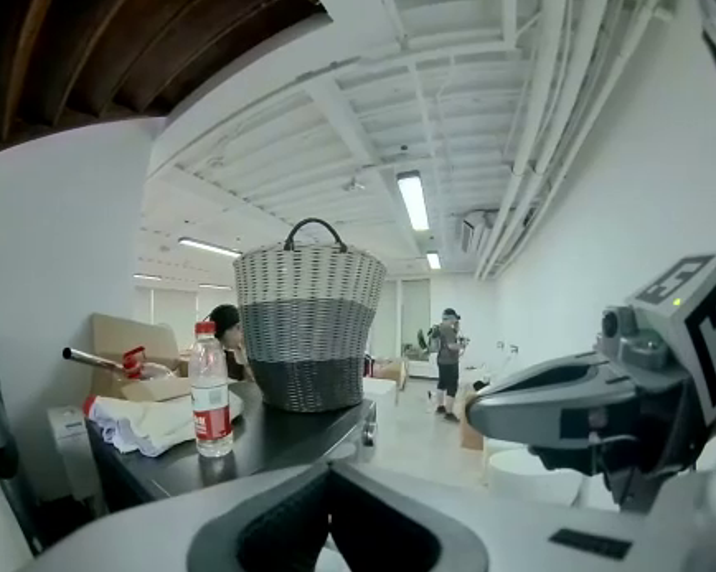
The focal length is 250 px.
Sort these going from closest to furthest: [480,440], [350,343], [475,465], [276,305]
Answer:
1. [276,305]
2. [350,343]
3. [475,465]
4. [480,440]

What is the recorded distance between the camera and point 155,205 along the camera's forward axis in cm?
263.7

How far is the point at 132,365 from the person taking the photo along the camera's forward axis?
715 mm

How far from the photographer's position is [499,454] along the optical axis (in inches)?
56.42

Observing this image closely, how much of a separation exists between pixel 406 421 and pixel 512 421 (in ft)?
11.156

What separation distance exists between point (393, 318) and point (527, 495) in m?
3.662

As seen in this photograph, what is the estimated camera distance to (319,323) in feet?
1.899

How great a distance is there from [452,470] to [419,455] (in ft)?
1.248

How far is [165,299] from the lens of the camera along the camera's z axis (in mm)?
3974

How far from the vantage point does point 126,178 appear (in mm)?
1176

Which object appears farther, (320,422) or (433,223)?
(433,223)

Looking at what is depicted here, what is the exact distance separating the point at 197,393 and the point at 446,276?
4883 millimetres

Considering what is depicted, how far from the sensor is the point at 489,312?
174.16 inches

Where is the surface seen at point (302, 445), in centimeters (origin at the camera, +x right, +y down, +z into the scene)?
(-9.5, 28.7, 38.0)

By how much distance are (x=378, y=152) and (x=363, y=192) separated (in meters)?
0.706

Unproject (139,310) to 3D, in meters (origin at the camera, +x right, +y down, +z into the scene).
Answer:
(-4.080, 0.285, 3.643)

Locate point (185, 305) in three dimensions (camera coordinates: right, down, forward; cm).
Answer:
(-320.5, 25.9, 400.5)

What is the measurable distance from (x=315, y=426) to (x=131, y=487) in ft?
1.219

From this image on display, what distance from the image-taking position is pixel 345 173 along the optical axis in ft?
8.423

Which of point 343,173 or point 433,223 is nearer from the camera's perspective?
point 343,173

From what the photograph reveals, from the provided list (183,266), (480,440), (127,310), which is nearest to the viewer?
(127,310)

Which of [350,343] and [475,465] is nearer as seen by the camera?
[350,343]

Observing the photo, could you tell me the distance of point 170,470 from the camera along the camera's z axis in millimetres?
238
